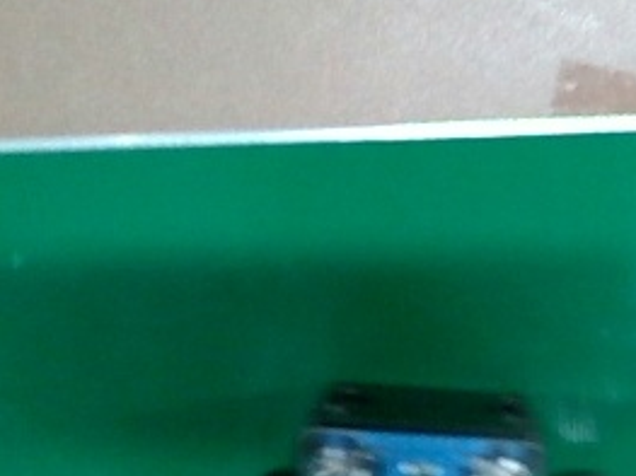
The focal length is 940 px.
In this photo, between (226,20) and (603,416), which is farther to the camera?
(226,20)

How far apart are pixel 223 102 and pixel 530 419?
11.8 centimetres

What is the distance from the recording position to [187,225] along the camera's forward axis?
15.7 centimetres

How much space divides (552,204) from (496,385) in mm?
31

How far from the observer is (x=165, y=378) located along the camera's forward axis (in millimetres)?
160

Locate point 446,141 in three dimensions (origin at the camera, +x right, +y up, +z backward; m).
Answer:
(0.021, 0.016, -0.149)

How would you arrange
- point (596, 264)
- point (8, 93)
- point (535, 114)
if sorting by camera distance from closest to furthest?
point (596, 264)
point (535, 114)
point (8, 93)

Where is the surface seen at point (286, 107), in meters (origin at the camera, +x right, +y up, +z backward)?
(-0.007, 0.031, -0.224)

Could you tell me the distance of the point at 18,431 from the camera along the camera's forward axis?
164 millimetres

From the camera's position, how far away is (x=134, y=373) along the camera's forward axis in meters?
0.16

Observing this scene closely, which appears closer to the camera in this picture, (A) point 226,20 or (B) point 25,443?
(B) point 25,443

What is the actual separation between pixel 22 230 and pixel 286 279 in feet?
0.14

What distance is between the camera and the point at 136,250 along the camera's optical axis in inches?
6.24

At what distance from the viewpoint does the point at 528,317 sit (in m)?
0.15

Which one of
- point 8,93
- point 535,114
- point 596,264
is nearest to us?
point 596,264

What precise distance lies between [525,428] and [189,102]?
125 millimetres

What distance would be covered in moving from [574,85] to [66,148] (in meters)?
0.11

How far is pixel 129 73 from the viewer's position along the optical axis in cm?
23.0

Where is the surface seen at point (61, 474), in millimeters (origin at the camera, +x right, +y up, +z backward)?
(-40, -38, -164)

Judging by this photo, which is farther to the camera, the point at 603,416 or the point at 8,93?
the point at 8,93

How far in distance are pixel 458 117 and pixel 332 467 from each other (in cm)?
10.6

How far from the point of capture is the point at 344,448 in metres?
0.14

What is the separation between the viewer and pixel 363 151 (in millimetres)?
151
